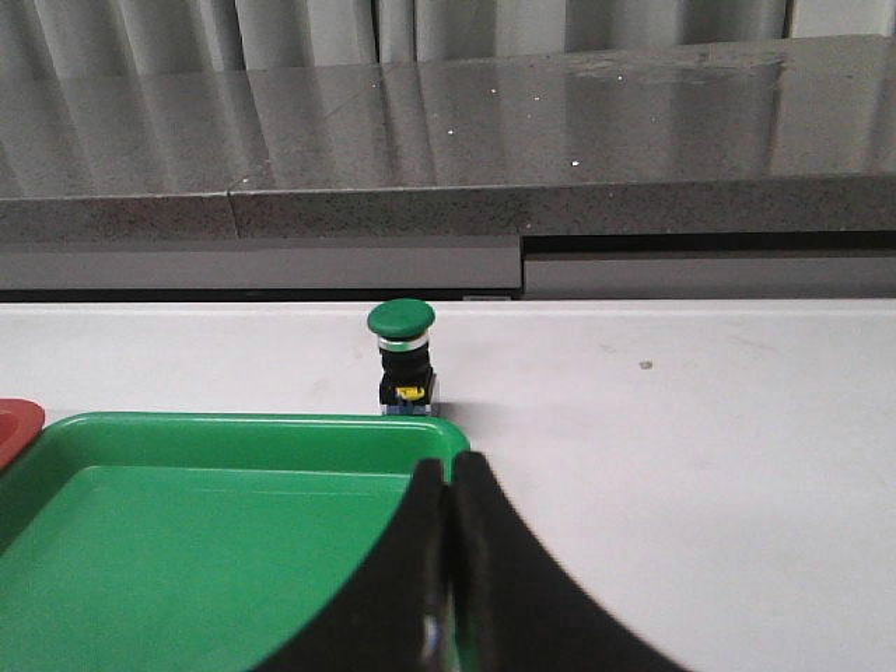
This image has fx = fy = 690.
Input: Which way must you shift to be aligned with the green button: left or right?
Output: left
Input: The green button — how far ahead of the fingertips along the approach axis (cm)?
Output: approximately 26.2 centimetres
